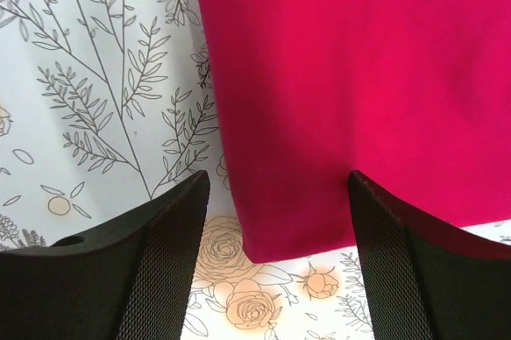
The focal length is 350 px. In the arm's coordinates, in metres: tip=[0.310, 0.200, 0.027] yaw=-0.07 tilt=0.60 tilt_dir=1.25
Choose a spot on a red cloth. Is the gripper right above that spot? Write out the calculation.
Red cloth: at (388, 50)
Spot straight below the gripper: (277, 177)
Error right in the image ~ 0.042 m
Error up in the image ~ 0.054 m
Image right, in the arm's axes = (cos(yaw), sin(yaw)) = (cos(-0.07), sin(-0.07)) = (0.998, -0.070)
Image up, in the arm's axes = (-sin(yaw), cos(yaw)) = (0.070, 0.998)
Move = error right * image right + error up * image up = 0.042 * (0.998, -0.070) + 0.054 * (0.070, 0.998) = (0.046, 0.051) m
New position = tip + move = (0.310, 0.200) + (0.046, 0.051) = (0.356, 0.251) m
Distance to move = sqrt(0.046**2 + 0.051**2) = 0.069 m
Lined up (within 0.02 m)? 0.069 >= 0.02, so no
